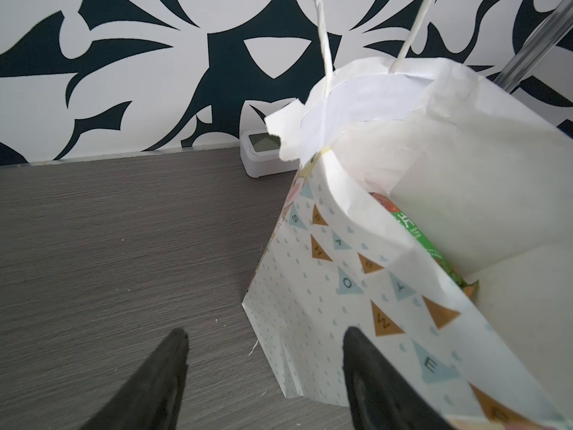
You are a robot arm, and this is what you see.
Q1. Alignment to the bag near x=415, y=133, two components please: lateral and vertical.
A1. Right 14.9 centimeters and up 4.2 centimeters

Q2. Would moving the gripper 9 centimeters in its pointing direction leave it still before the bag? (Y/N)
A2. Y

